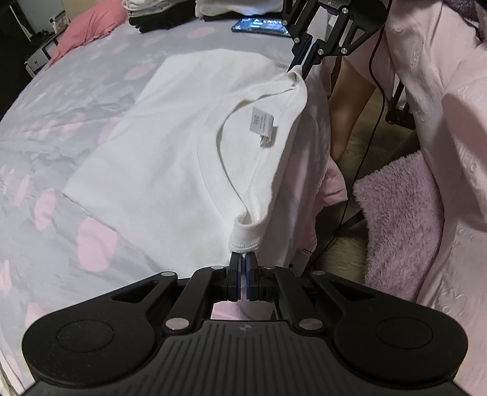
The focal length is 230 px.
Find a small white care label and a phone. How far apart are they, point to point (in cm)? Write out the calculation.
Small white care label: at (262, 125), depth ≈ 18.0 cm
Phone: at (260, 26), depth ≈ 37.6 cm
Offset across the image ≈ 31.0 cm
Depth offset = 37.6 - 18.0 = 19.6 cm
Total distance = √(offset across the image² + depth offset²) = √(31.0² + 19.6²) = 36.7 cm
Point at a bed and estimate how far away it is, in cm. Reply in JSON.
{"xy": [61, 100], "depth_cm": 42.8}
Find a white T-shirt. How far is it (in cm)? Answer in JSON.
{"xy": [170, 146], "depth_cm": 21.6}
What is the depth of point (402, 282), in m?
0.187
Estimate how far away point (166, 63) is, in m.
0.282
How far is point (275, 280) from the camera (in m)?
0.099
